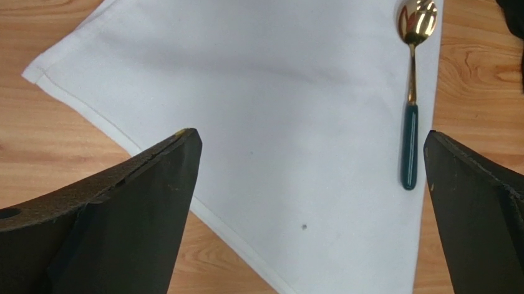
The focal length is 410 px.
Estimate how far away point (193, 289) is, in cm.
34.5
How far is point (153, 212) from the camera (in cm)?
10.7
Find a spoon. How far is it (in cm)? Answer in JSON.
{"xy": [417, 18], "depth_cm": 37.8}
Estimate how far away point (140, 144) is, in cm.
31.8
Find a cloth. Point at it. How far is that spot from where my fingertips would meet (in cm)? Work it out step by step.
Where the fingertips would meet: at (311, 140), depth ≈ 14.9 cm
Cloth: at (240, 46), depth ≈ 33.7 cm
Ahead = object depth − fingertip depth = 33.7 − 14.9 = 18.8 cm
Right of the fingertips ≈ -6.0 cm
Down from the fingertips ≈ -5.4 cm
Total distance = √(ahead² + right² + down²) = √(18.8² + (-6.0)² + (-5.4)²) = 20.5 cm
